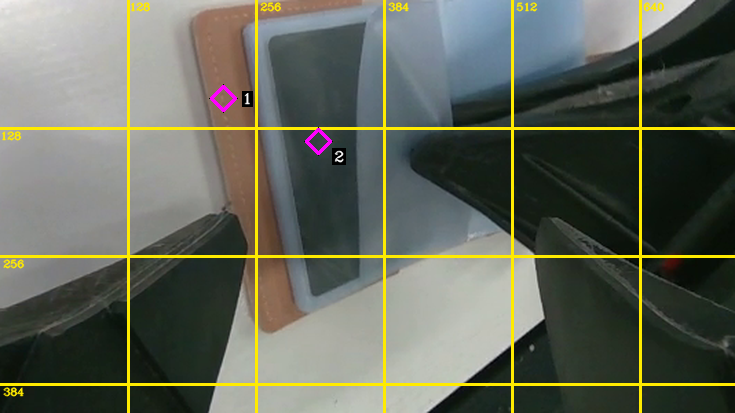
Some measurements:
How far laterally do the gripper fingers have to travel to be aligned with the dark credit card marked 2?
left 24 millimetres
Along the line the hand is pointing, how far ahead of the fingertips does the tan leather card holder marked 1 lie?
45 millimetres
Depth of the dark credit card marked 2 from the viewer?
193 millimetres
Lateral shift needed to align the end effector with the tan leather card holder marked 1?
left 50 millimetres
